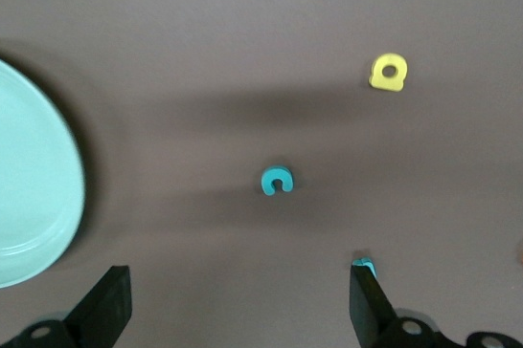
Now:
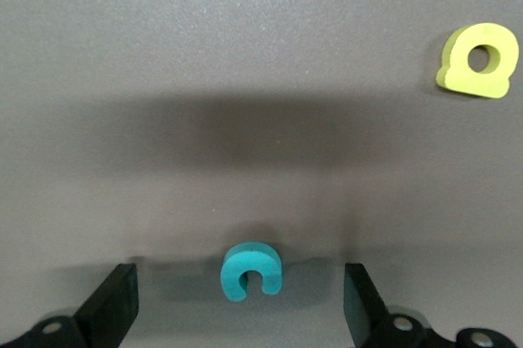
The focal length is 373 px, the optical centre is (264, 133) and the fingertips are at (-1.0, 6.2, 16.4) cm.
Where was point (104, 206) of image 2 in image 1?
[202, 147]
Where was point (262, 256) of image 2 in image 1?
[282, 171]
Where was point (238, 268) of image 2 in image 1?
[270, 178]
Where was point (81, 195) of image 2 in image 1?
[190, 142]
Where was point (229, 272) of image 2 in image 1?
[265, 181]
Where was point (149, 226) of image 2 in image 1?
[224, 157]
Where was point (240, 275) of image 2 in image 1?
[271, 182]
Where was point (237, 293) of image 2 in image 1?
[270, 191]
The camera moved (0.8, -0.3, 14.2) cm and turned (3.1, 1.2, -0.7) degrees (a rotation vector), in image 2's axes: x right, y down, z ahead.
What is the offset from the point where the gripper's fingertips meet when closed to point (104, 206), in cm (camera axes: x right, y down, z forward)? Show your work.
Match in image 1: (202, 147)
Lens distortion: small
With the camera's turn undone = (202, 147) rotated by (-3.1, -1.2, 0.7) degrees = (193, 167)
Parallax in x = 193 − 104 = 89 px
Pixels from centre = 193 − 264 = -71 px
Depth = (focal length × move right − pixels from centre × move ahead) / parallax = (373 × 0.8 − (-71) × 14.2) / 89 = (298.4 − (-1008.2)) / 89 = 1306.6 / 89 = 14.7 cm
Right of the camera = (x − centre x) × depth / focal length = (104 − 264) × 14.7 / 373 = -6.3 cm
Down from the camera = (y − centre y) × depth / focal length = (206 − 133) × 14.7 / 373 = 2.9 cm
From the fingertips = (right, down, depth) − fingertips = (-6.3, 2.9, 14.7) − (-1.0, 6.2, 16.4) = (-5.3, -3.3, -1.7) cm
Would the fingertips close on that exact spot? no
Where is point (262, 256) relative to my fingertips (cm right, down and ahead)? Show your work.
Match in image 1: (282, 171)
Lens distortion: small
With the camera's turn undone = (282, 171) rotated by (-3.1, -1.2, 0.7) degrees = (274, 192)
Parallax in y = 192 − 256 = -64 px
Pixels from centre = 192 − 133 = 59 px
Depth = (focal length × move down − pixels from centre × move ahead) / parallax = (373 × (-0.3) − 59 × 14.2) / (-64) = (-111.9 − 837.8) / (-64) = -949.7 / (-64) = 14.8 cm
Right of the camera = (x − centre x) × depth / focal length = (262 − 264) × 14.8 / 373 = -0.1 cm
Down from the camera = (y − centre y) × depth / focal length = (256 − 133) × 14.8 / 373 = 4.9 cm
From the fingertips = (right, down, depth) − fingertips = (-0.1, 4.9, 14.8) − (-1.0, 6.2, 16.4) = (0.9, -1.3, -1.6) cm
Would the fingertips close on that exact spot? maybe
